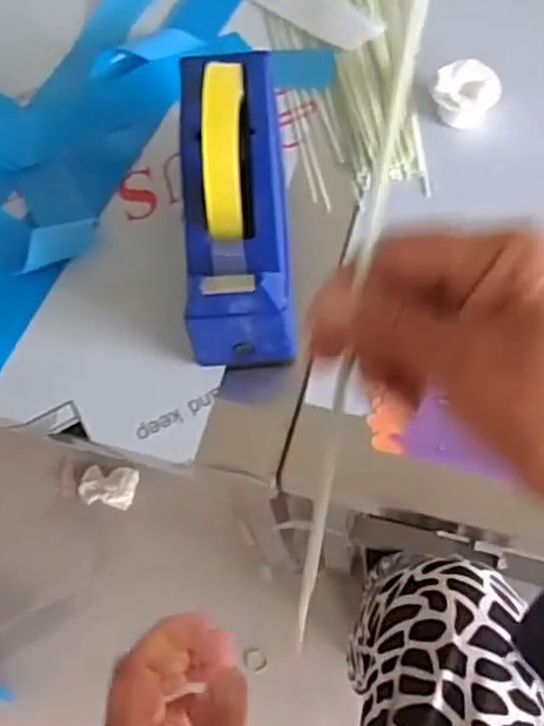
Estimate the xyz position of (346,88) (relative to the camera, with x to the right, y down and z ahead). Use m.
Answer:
(0.062, -0.228, 0.629)

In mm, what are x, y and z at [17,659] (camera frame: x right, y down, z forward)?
(-299, 351, 912)

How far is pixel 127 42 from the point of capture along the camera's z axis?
2.197ft

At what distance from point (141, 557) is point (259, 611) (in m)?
0.158

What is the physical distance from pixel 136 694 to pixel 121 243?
36.1 cm

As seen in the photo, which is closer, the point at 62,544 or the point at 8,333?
the point at 8,333

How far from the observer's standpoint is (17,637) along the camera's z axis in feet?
3.025

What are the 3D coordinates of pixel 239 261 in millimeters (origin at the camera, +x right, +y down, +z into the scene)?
(-20, -62, 466)

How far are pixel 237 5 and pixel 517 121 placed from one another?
274mm

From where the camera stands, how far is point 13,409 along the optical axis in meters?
0.547

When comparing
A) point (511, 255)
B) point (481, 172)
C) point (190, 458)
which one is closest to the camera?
point (511, 255)

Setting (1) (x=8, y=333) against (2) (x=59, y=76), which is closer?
(1) (x=8, y=333)

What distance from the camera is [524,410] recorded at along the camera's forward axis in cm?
21.7

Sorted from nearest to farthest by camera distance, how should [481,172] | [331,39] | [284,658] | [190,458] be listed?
[190,458] < [481,172] < [331,39] < [284,658]

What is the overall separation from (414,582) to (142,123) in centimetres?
42.3

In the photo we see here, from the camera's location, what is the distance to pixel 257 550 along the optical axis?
902mm

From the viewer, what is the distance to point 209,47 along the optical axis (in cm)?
66.5

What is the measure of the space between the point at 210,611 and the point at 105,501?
0.636 feet

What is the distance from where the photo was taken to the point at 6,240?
1.946 ft

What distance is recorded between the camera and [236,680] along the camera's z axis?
323 mm

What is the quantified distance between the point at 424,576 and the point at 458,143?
34.3 cm

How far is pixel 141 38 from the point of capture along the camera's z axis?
671 millimetres

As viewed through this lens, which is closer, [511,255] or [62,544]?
[511,255]
